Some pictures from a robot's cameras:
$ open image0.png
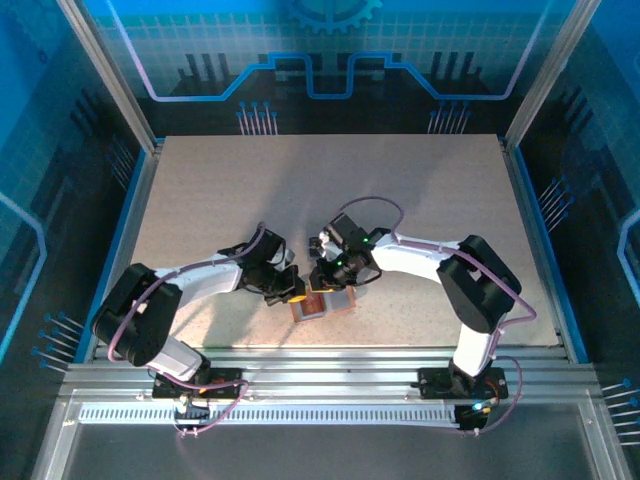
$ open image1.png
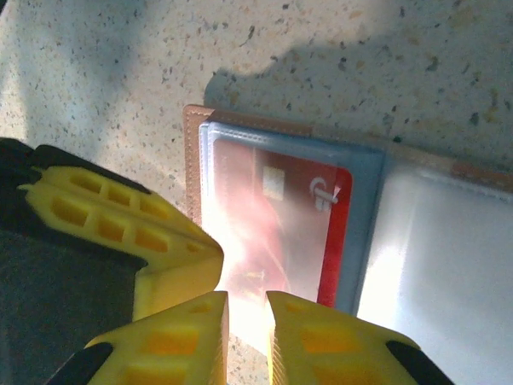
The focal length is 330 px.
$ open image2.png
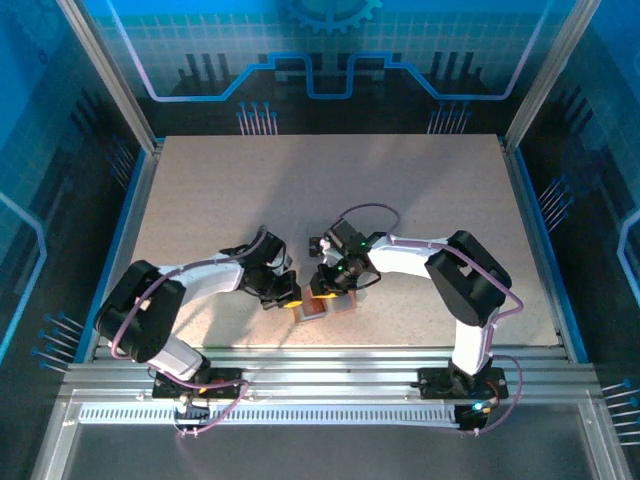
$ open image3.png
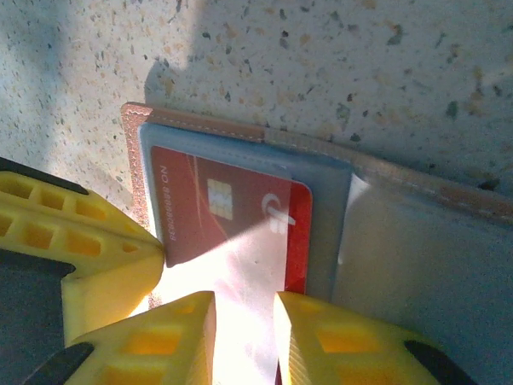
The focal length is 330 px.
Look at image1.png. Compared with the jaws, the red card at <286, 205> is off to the right.
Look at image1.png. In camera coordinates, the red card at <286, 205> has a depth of 11.1 cm.
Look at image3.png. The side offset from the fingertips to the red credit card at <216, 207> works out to 0.9 cm left.
